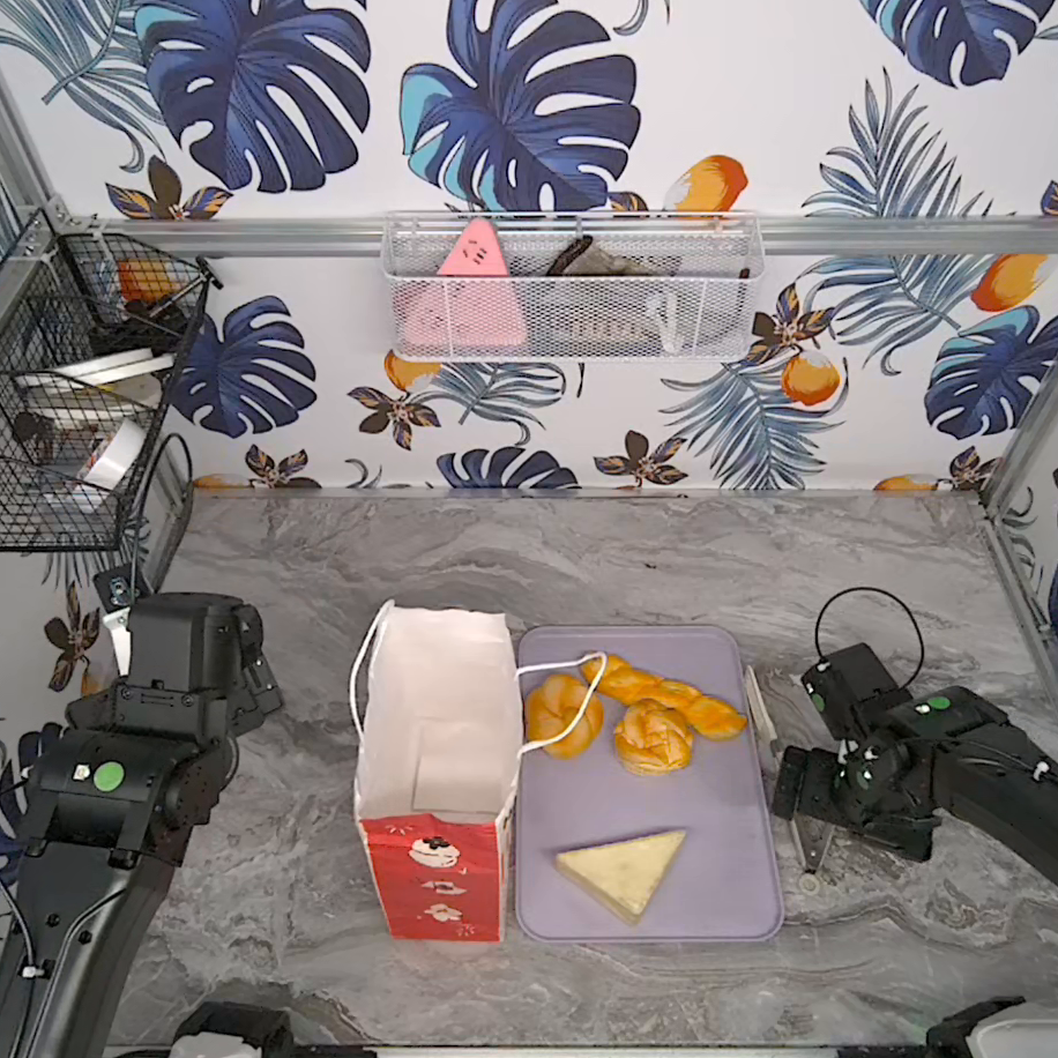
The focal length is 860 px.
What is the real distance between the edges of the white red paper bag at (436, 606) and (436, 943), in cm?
32.6
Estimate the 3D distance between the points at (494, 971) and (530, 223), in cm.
78.5
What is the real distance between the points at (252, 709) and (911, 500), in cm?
97.8
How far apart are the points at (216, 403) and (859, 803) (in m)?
0.929
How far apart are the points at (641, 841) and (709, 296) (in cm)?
59.3
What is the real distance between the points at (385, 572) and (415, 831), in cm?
52.2
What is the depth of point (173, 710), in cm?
50.8
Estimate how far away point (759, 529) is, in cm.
119.9
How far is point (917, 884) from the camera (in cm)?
88.5
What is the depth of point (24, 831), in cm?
44.4
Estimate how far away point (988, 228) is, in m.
0.960
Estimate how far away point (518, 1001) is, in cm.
81.6
